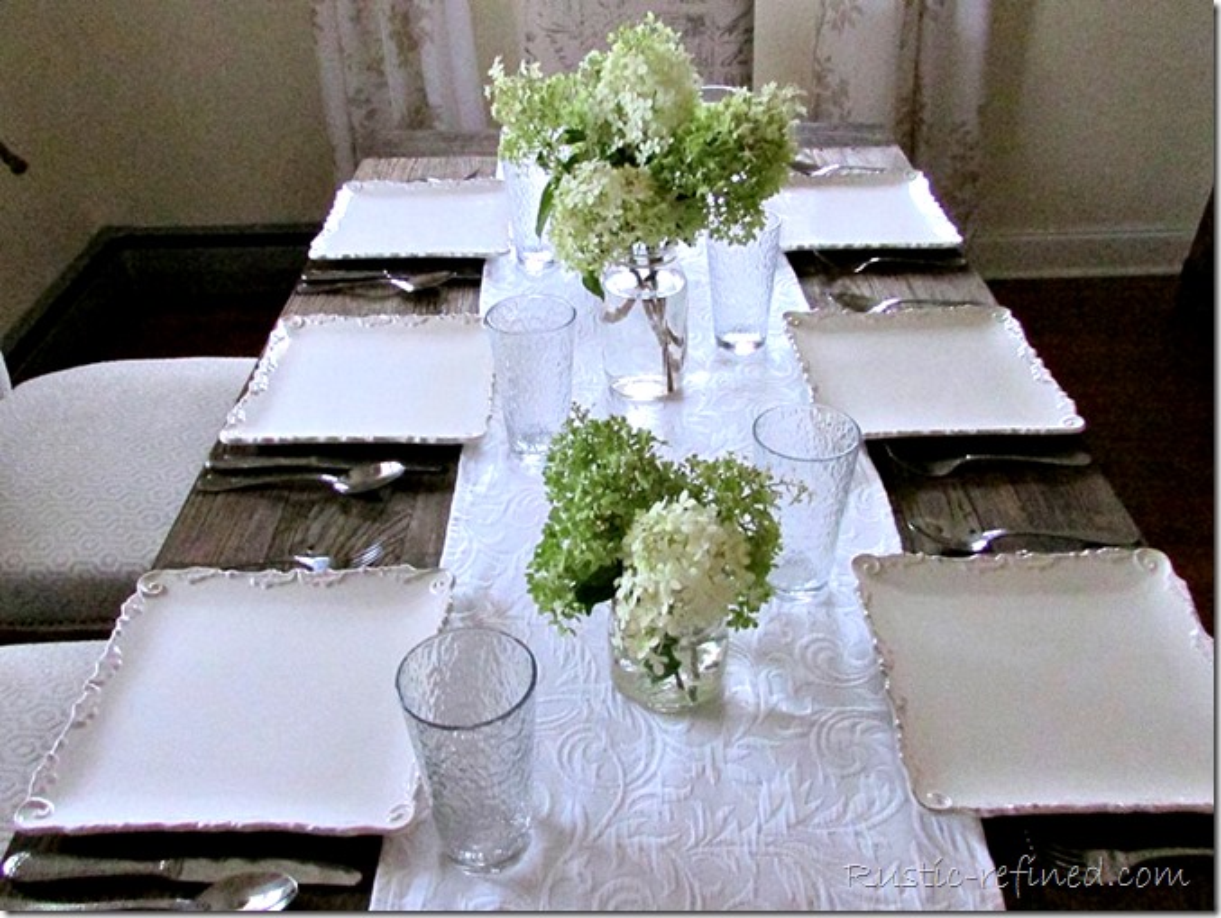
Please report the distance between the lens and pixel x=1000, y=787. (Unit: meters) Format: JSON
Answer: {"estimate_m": 1.148}
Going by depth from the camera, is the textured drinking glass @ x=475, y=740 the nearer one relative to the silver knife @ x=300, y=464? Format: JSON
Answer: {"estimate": true}
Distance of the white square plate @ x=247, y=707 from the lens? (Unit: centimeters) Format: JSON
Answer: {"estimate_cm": 122.1}
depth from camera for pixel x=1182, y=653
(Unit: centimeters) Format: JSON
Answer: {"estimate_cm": 124.2}
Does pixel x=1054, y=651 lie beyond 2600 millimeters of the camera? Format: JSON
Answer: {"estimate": false}
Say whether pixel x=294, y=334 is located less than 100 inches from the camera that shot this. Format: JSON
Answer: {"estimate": true}
